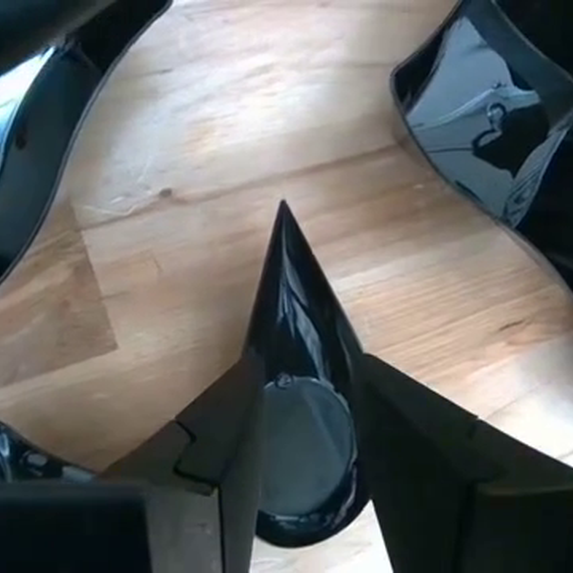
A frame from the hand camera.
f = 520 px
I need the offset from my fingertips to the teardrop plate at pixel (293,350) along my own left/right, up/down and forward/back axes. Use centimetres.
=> Left by 0.3 centimeters, then up by 0.0 centimeters, then forward by 1.5 centimeters.
